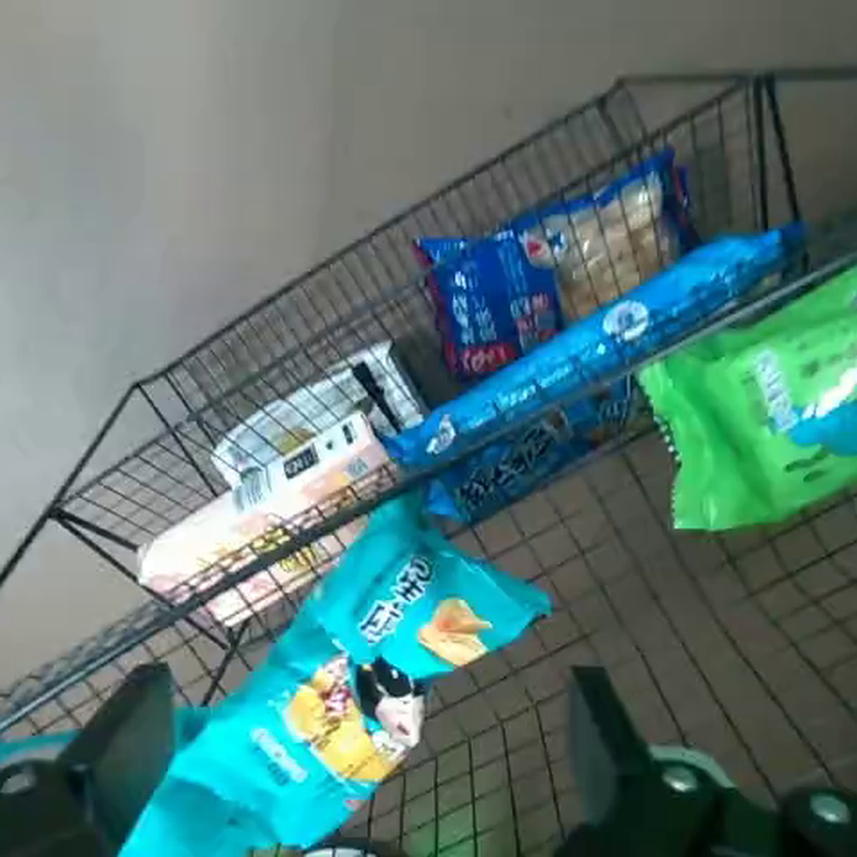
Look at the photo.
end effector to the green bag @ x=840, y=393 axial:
0.014 m
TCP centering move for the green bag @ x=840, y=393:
0.109 m to the right, then 0.062 m up
